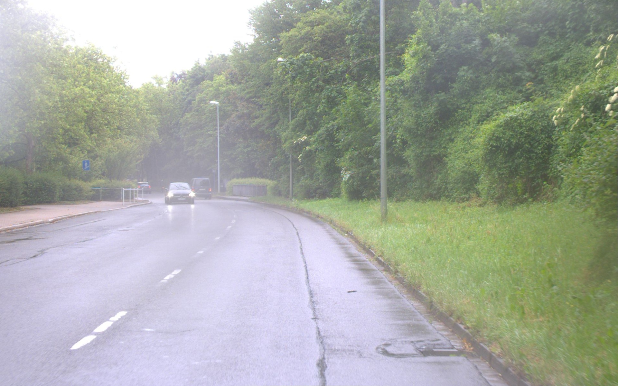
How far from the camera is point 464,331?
35.9ft

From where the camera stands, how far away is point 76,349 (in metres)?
9.75

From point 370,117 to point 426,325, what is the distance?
124 feet

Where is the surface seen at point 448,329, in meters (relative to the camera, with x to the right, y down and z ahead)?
(1.49, 1.47, 11.61)

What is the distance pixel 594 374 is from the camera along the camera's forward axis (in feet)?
23.5

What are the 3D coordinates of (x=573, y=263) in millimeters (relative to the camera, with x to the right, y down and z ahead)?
(3335, 920, 13777)

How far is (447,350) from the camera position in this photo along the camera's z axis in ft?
33.5

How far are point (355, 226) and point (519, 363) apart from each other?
2328 centimetres

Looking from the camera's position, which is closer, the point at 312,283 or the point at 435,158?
the point at 312,283

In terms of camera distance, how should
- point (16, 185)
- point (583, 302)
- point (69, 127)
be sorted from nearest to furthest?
point (583, 302) < point (16, 185) < point (69, 127)

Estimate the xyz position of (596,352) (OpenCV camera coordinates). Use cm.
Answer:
(208, 117, 792)

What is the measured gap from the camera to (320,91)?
212 feet

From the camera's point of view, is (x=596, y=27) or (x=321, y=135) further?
(x=321, y=135)

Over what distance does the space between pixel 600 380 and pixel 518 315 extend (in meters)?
3.31

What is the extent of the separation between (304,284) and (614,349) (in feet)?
29.2

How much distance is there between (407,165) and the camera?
44.8 metres

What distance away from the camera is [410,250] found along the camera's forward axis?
19.3 meters

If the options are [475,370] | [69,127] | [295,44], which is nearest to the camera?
[475,370]

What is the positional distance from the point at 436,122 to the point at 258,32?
118ft

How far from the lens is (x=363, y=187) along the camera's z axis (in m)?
52.0

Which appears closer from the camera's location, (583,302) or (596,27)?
(583,302)

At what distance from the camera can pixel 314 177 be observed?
213 ft

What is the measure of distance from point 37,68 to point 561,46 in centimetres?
2010
